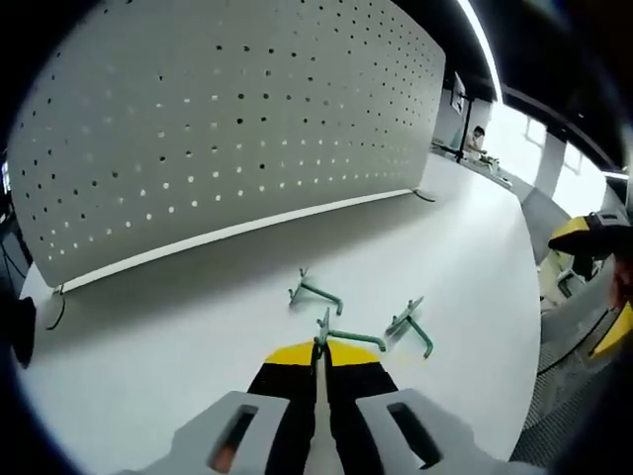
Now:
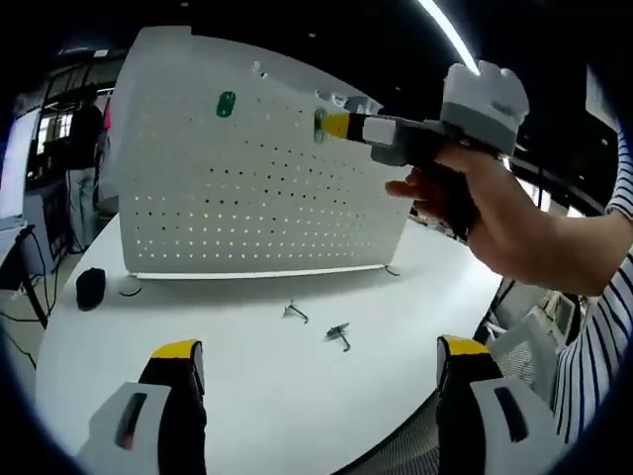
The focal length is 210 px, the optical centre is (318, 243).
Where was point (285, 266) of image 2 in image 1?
[276, 206]
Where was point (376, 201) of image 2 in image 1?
[400, 95]
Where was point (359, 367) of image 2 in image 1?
[456, 382]
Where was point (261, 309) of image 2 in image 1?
[243, 303]
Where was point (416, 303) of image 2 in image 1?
[473, 238]
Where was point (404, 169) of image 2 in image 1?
[426, 60]
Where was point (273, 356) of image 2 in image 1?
hidden
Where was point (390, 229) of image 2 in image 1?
[418, 138]
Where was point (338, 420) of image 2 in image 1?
out of view
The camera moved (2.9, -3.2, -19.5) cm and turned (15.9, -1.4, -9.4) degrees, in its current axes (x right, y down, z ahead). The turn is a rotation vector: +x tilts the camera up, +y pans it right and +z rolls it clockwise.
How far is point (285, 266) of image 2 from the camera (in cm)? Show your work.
Same point in image 1: (276, 206)
Lens distortion: small
Corrected for the turn = (276, 206) rotated by (-15.9, 1.4, 9.4) degrees = (284, 259)
Parallax in y = 259 - 266 = -7 px, too small to triangulate
Estimated depth ≈ 45.2 cm
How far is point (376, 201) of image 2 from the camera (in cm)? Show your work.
Same point in image 1: (400, 95)
Lens distortion: too large to triangulate
Estimated depth ≈ 50.6 cm
